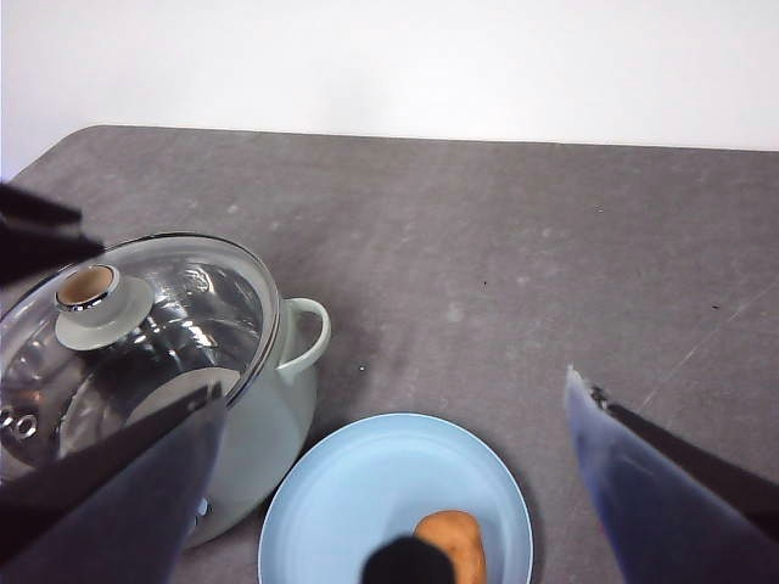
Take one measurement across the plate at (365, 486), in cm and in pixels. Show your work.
Physical span ≈ 19.3 cm
Edge pixels: (273, 498), (523, 498)
Apparent span = 523 − 273 = 250 px
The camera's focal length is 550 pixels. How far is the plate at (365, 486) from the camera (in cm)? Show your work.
Distance from the camera = focal length × physical span ÷ apparent span = 550 × 19.3 ÷ 250 = 42.5 cm
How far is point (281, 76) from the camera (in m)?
0.82
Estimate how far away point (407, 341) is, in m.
0.56
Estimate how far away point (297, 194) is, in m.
0.76
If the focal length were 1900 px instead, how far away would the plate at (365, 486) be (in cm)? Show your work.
Distance from the camera = focal length × physical span ÷ apparent span = 1900 × 19.3 ÷ 250 = 146.7 cm
